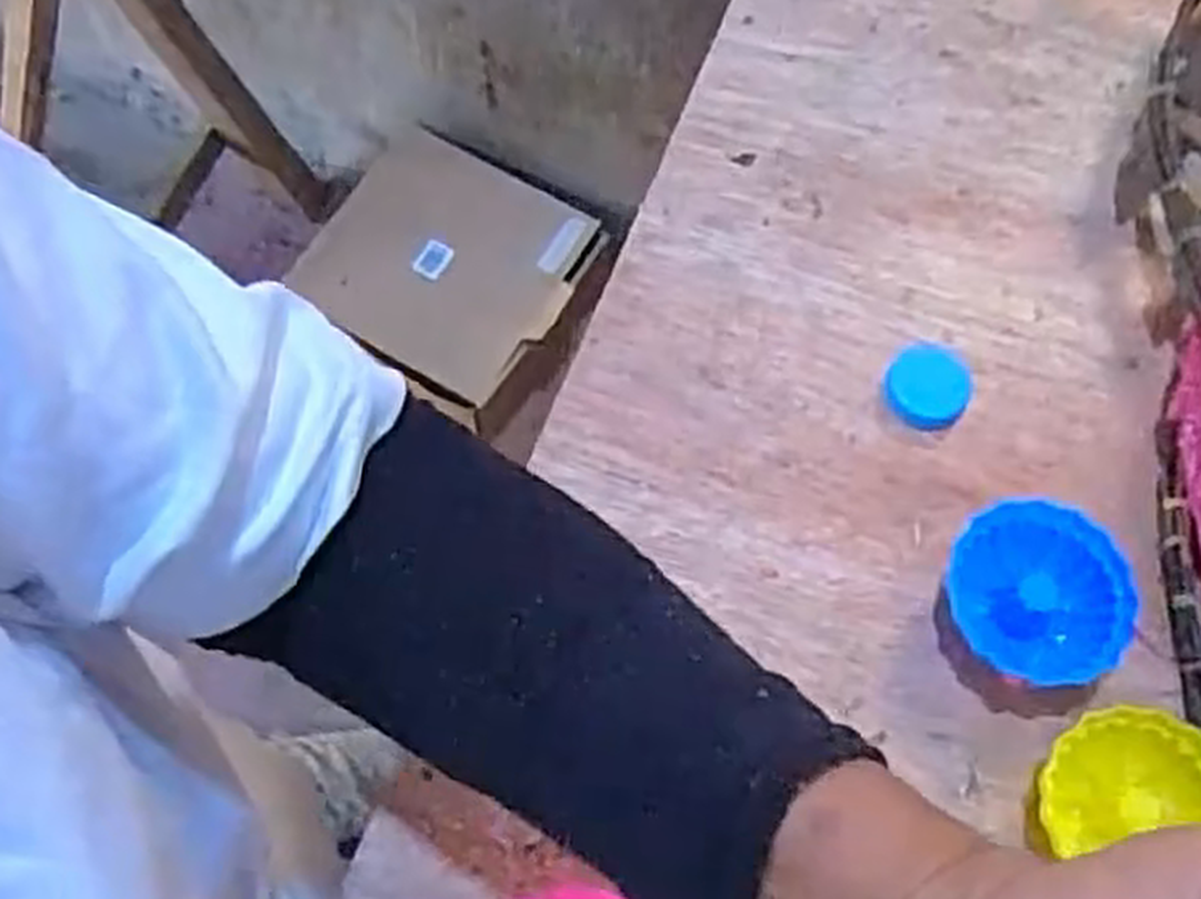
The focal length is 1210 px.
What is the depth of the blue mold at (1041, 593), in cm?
41.3
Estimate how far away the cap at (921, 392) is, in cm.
45.8
